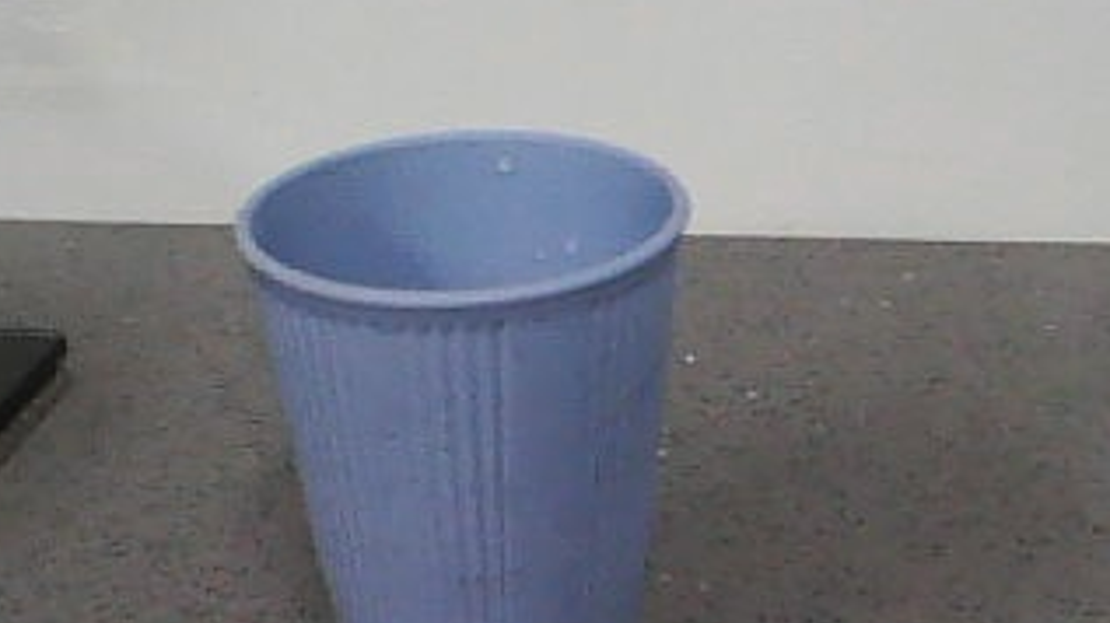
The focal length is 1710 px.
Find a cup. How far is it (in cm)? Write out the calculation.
Position in the image: (463, 414)
Edge pixels: (295, 455), (665, 360)
Size in the image = sqrt((665 - 295)^2 + (455 - 360)^2) = 382 px
True size ≈ 6.8 cm
Distance = focal length * true size / size in the image = 1710 * 6.8 / 382 = 30.4 cm
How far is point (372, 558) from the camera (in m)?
0.305
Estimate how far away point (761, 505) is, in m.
0.417
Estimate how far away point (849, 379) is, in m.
0.472
